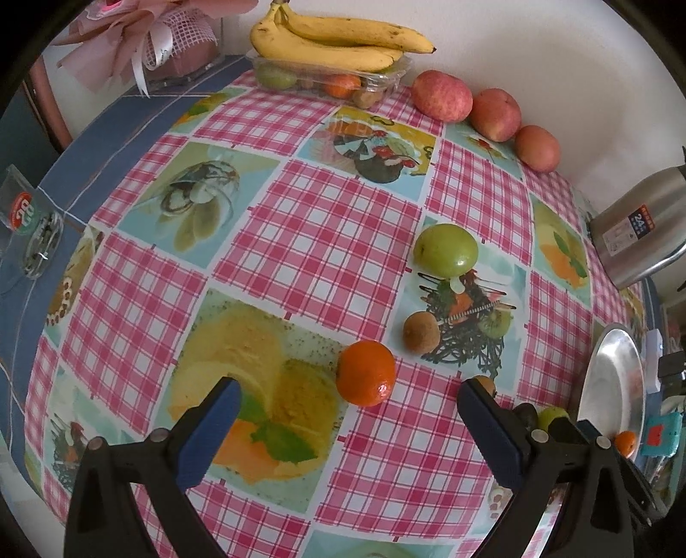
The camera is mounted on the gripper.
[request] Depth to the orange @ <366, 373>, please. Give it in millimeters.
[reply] Depth: 130 mm.
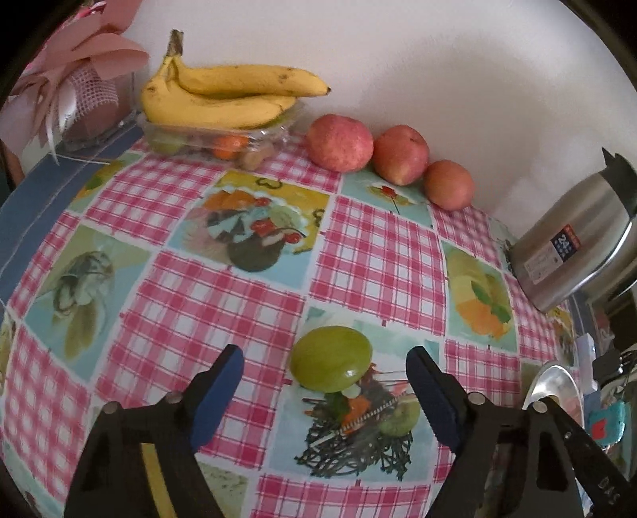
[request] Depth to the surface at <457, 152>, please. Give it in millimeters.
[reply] Depth: 282 mm.
